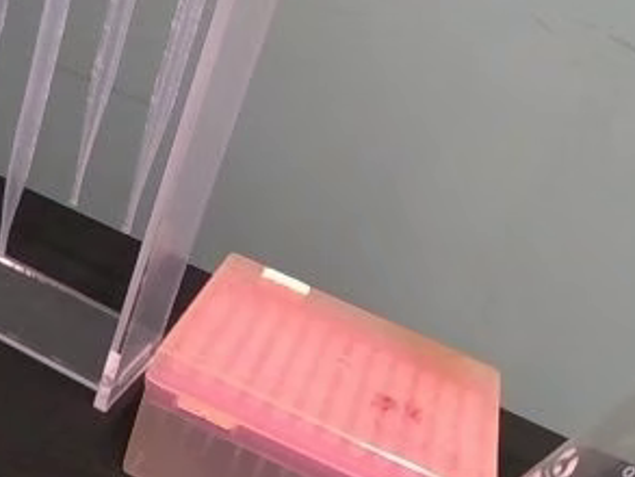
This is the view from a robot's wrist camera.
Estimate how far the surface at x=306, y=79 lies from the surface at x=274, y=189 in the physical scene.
About 10.1 cm.
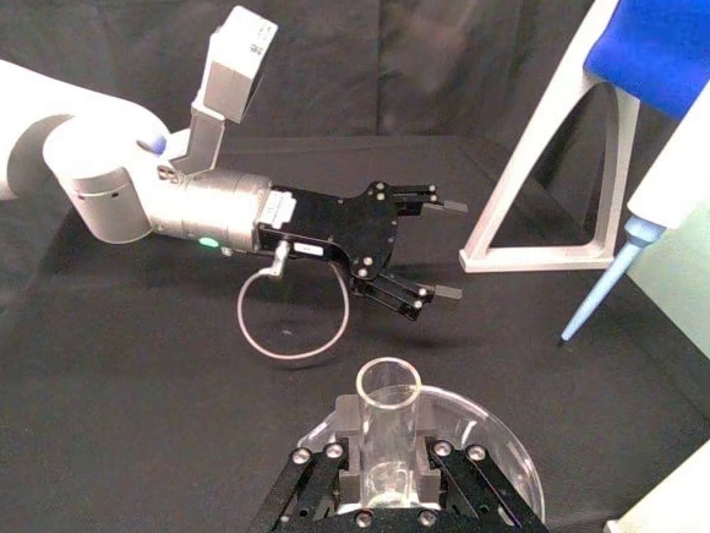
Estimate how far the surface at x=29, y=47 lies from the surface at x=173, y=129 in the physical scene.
About 20.9 cm.
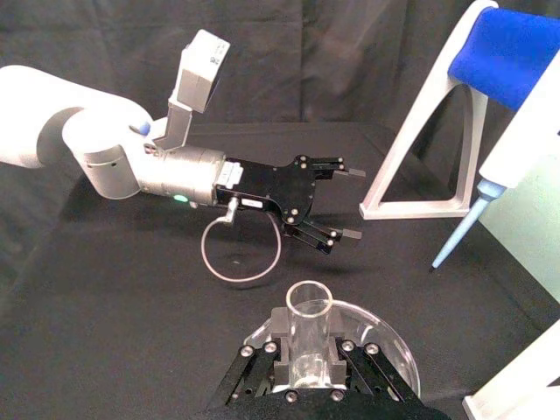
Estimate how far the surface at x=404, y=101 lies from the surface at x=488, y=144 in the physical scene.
About 20.5 cm.
